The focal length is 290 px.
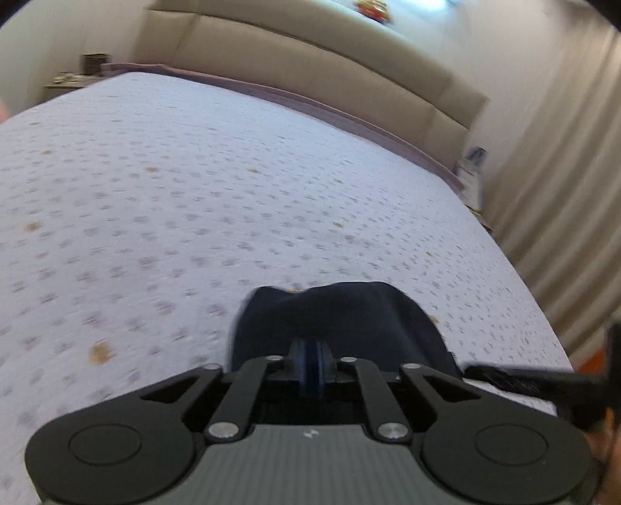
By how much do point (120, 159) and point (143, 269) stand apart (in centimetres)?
27.5

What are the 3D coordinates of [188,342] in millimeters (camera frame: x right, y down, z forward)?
(-114, 61, 246)

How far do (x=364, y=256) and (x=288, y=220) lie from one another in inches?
5.43

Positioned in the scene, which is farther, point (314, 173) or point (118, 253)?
point (314, 173)

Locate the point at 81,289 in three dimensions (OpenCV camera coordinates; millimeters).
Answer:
(-231, 14, 222)

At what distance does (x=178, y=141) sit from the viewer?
0.513 meters

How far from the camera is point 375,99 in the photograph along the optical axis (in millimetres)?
1194

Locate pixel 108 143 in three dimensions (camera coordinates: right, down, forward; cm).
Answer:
(-39.2, -25.4, 41.1)

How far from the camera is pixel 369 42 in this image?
102.1 centimetres

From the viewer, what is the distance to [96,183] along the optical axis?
0.327 metres

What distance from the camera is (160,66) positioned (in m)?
0.889

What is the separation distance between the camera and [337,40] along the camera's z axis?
39.87 inches

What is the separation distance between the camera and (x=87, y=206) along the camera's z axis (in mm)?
292

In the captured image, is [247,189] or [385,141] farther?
[385,141]

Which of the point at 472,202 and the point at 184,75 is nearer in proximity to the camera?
the point at 184,75

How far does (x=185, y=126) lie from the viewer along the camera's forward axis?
586 mm

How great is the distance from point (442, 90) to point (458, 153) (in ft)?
1.250

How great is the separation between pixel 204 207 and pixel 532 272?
162.0cm

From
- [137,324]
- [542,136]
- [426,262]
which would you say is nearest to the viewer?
[137,324]

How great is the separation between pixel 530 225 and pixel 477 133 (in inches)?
27.30

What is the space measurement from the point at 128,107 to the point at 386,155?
1.015 meters

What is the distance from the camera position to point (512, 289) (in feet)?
2.417

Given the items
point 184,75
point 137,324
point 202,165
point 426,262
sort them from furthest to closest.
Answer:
1. point 184,75
2. point 426,262
3. point 202,165
4. point 137,324
